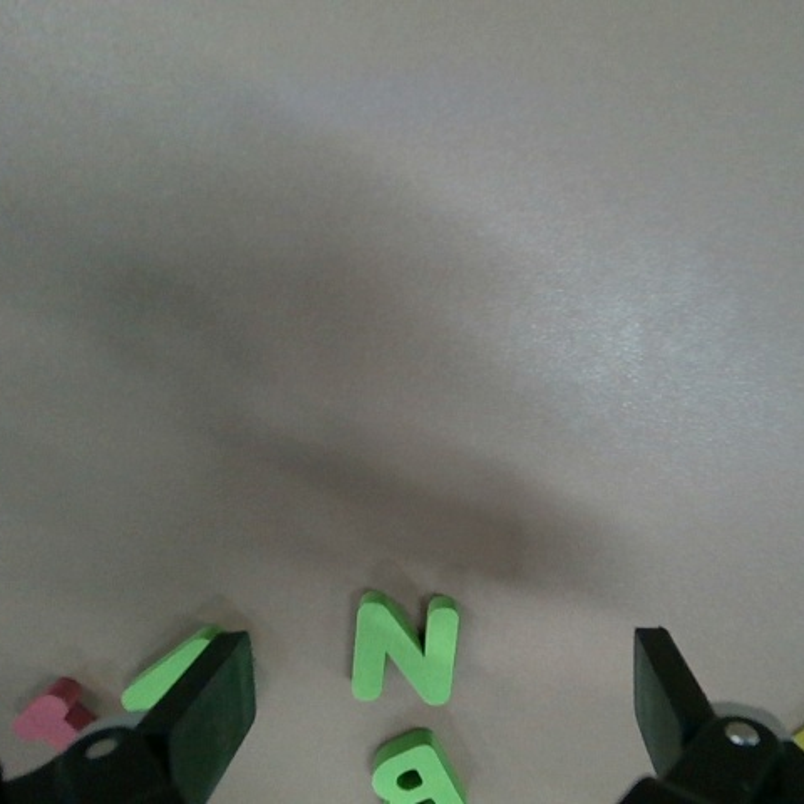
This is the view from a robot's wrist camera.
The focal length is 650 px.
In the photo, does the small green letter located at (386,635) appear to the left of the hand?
Yes.
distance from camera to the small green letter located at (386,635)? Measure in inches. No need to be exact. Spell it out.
Seven inches.
